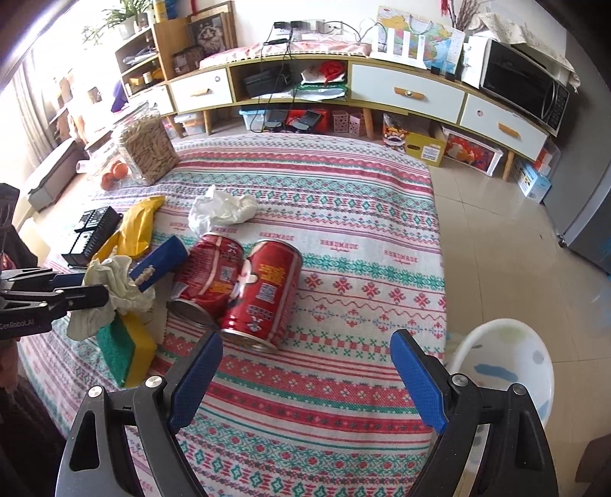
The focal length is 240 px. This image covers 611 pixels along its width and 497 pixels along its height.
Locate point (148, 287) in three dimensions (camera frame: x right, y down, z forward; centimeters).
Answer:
(-14.6, 1.7, 18.1)

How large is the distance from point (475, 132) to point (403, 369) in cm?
112.5

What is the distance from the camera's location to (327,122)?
3.091 ft

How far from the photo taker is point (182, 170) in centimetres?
34.7

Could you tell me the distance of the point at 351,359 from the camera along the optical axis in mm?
188

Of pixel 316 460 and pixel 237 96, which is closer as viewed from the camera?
pixel 316 460

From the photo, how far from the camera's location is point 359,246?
0.248 metres

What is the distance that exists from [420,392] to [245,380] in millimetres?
152

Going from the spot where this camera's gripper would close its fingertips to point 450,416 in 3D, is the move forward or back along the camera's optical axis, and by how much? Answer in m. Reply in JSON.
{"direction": "back", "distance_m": 0.077}

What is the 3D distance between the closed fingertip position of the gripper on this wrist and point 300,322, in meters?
0.080

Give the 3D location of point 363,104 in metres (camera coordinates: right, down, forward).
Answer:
(0.235, -0.689, 0.788)

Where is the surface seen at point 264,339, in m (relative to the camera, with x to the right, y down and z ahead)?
(-0.031, 0.050, 0.161)

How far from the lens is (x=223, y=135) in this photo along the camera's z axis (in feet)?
3.505

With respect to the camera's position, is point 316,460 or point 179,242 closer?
point 316,460

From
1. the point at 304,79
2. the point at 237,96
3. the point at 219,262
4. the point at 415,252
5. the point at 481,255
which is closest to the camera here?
the point at 219,262

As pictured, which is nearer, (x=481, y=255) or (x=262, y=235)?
(x=262, y=235)

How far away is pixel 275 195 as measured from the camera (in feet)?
0.981

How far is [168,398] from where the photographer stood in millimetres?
60

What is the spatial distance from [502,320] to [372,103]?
0.944m

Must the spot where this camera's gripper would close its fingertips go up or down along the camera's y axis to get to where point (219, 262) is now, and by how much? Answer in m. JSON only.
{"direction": "up", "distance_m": 0.042}

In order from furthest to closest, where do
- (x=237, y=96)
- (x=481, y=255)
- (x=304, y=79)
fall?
(x=237, y=96)
(x=304, y=79)
(x=481, y=255)

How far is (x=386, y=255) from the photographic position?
0.243m

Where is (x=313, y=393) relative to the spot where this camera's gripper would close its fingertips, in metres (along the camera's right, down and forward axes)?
(0.004, 0.065, 0.045)

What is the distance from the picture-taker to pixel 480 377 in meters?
0.286

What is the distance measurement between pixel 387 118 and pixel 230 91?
73.1 centimetres

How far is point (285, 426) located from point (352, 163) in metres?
0.346

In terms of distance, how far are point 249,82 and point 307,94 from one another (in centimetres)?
29.6
